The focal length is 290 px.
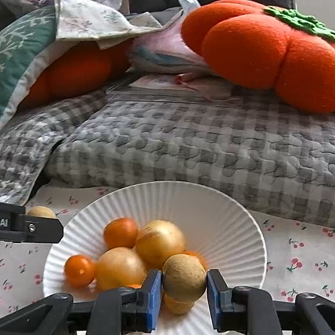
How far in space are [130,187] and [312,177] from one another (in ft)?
0.69

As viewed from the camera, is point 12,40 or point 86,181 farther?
point 12,40

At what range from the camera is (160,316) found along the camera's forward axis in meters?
0.23

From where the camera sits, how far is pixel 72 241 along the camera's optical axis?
291mm

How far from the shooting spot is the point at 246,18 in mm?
387

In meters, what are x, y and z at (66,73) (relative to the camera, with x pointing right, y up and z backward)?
(-0.206, 0.197, -0.557)

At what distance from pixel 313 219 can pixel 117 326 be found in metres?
0.30

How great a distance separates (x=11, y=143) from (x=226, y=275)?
0.40m

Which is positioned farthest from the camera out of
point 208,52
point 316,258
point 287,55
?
point 208,52

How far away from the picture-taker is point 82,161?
41.1 cm

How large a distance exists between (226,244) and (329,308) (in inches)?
7.98

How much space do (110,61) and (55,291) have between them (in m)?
0.49

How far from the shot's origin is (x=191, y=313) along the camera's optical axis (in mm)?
220

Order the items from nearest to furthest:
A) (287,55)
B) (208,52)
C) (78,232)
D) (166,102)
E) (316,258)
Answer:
(316,258) → (78,232) → (287,55) → (208,52) → (166,102)

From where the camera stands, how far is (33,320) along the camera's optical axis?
7.2cm

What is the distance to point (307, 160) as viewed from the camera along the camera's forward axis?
0.32 m

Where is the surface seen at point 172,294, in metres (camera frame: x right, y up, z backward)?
(0.002, -0.059, -0.127)

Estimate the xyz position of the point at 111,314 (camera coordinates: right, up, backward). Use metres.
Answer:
(-0.016, -0.041, -0.075)

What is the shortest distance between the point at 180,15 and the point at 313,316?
644 mm

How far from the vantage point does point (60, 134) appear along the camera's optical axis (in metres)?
0.48

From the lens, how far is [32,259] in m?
0.32

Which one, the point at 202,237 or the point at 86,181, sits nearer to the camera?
the point at 202,237
